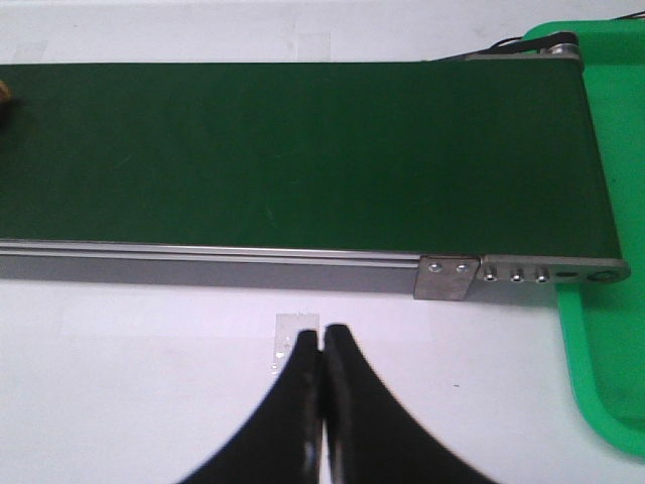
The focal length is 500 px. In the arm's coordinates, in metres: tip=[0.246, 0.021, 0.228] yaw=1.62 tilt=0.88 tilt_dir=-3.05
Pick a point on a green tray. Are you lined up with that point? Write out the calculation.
Green tray: at (605, 344)
Going straight down, the gripper lands at: (345, 445)
Offset right in the image ≈ 0.166 m
Offset up in the image ≈ 0.064 m
Image right, in the arm's axes = (cos(yaw), sin(yaw)) = (cos(1.62), sin(1.62)) = (-0.049, 0.999)
Image up, in the arm's axes = (-sin(yaw), cos(yaw)) = (-0.999, -0.049)
Move = offset right * image right + offset up * image up = 0.166 * (-0.049, 0.999) + 0.064 * (-0.999, -0.049) = (-0.072, 0.163) m
New position = tip + move = (0.246, 0.021) + (-0.072, 0.163) = (0.174, 0.184) m
Length of the move = sqrt((-0.072)^2 + 0.163^2) = 0.178 m
Lined up (within 0.02 m)? 0.178 >= 0.02, so no
